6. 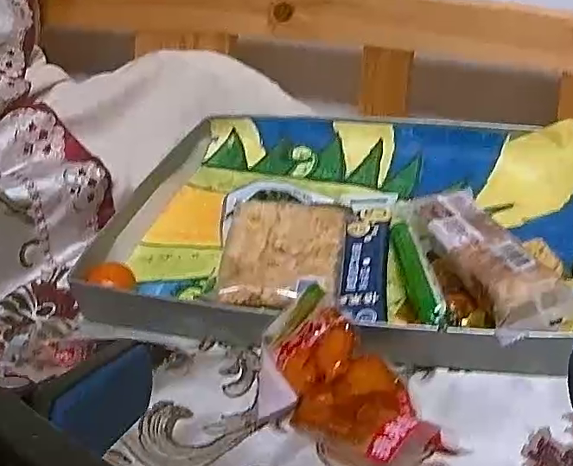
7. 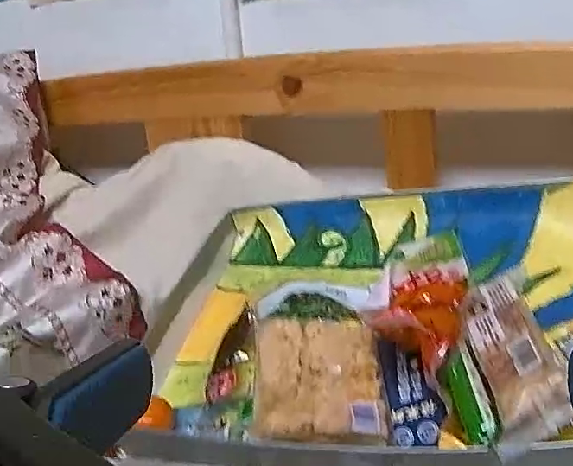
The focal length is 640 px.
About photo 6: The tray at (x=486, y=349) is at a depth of 33.4 cm.
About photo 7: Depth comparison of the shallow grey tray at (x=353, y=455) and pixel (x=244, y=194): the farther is pixel (x=244, y=194).
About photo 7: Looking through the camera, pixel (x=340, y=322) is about 40.5 cm away.
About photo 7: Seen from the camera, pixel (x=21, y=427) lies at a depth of 7.9 cm.
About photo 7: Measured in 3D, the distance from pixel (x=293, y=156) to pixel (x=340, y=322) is 26.0 cm.
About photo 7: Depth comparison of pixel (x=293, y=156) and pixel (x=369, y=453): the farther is pixel (x=293, y=156).
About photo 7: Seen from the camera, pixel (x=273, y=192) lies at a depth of 58.0 cm.
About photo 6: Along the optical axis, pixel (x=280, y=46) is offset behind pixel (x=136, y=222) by 13.9 cm.
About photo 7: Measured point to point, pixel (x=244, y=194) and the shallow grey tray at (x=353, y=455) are 30.7 cm apart.
